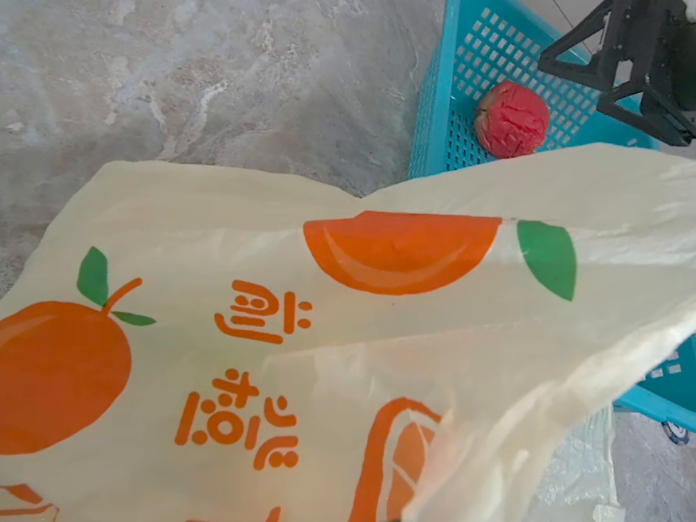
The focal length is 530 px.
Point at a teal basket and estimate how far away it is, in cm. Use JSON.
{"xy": [494, 39], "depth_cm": 55.9}
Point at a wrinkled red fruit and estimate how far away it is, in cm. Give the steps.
Location: (510, 111)
Edges: (476, 115), (548, 127)
Size in pixels = sqrt((548 - 476)^2 + (127 - 115)^2) = 73 px
Real size ≈ 7.6 cm
Distance = focal length * real size / size in pixels = 530 * 7.6 / 73 = 55.2 cm
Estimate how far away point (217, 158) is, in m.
0.381
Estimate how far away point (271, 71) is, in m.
0.452
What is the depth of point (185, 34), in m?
0.422
